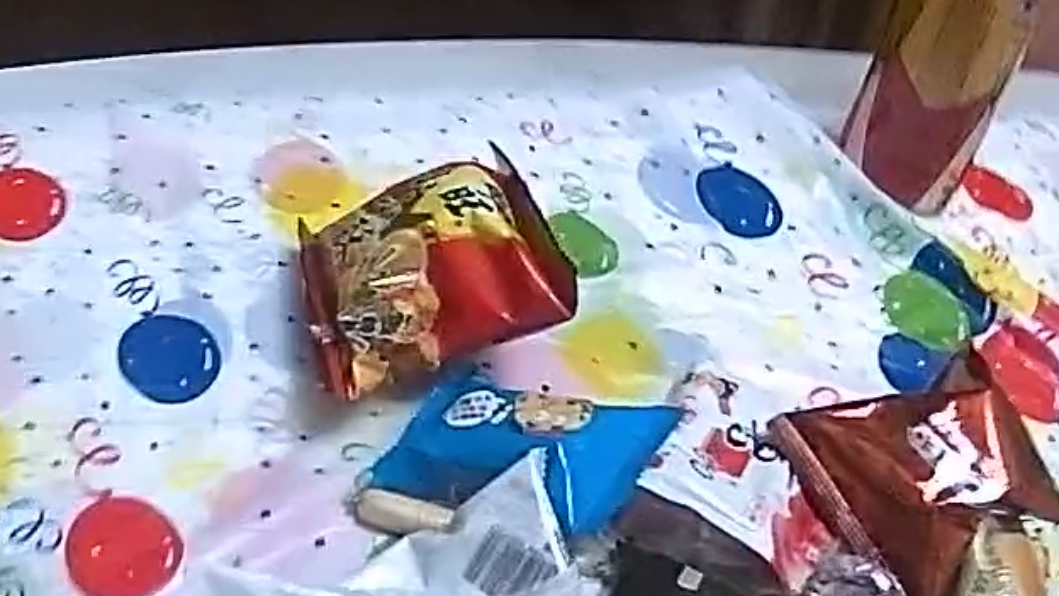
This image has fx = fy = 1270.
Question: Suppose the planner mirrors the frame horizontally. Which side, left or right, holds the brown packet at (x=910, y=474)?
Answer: left

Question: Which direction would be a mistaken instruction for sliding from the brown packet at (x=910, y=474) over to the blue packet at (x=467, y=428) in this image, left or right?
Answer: right

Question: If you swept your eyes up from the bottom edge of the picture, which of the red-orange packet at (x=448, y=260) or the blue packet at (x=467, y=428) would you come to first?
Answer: the blue packet

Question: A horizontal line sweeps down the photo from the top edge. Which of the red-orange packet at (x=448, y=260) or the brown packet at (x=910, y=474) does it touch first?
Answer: the red-orange packet

